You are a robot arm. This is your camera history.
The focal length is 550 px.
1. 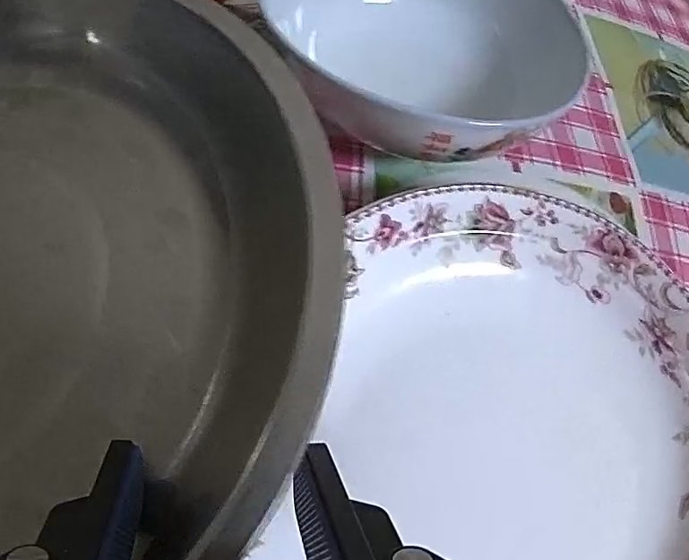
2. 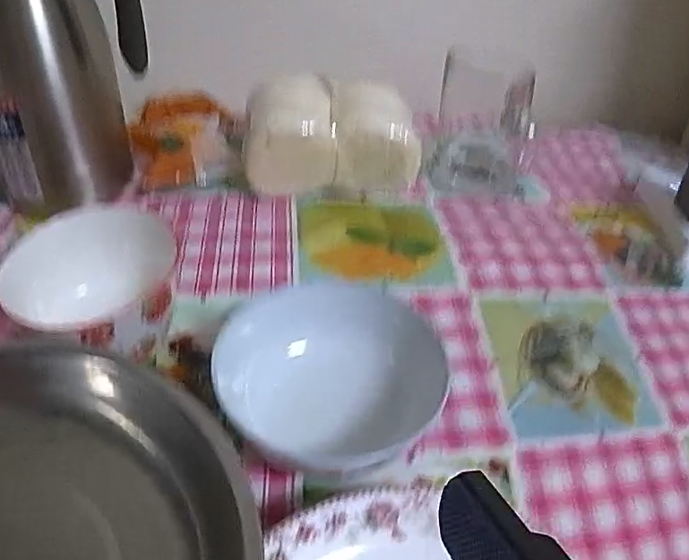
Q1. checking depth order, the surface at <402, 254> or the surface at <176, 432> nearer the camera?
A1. The surface at <176, 432>

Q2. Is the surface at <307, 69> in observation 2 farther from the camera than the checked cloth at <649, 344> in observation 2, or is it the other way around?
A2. The surface at <307, 69> in observation 2

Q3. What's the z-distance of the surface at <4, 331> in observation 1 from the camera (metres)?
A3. About 0.13 m

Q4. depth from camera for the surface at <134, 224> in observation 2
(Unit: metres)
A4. About 0.33 m

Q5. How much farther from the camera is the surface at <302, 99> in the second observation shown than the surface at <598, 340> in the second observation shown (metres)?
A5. About 0.09 m

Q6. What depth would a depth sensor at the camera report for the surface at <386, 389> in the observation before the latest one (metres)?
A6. About 0.16 m

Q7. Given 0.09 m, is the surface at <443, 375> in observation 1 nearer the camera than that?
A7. Nope

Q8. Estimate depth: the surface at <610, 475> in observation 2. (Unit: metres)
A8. About 0.28 m

